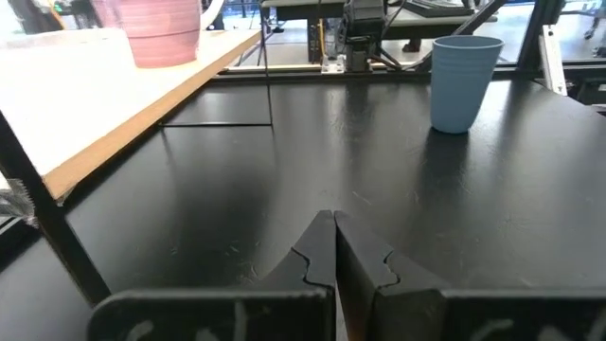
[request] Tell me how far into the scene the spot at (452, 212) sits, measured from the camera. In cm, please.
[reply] ~30.8cm.
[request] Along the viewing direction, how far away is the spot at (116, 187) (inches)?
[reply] ~15.2in.
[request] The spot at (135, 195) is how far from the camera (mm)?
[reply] ~366mm.
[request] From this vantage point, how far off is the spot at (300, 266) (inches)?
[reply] ~2.6in.
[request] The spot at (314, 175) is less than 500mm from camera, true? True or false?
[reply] True.
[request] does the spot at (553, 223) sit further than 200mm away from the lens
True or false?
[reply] True.
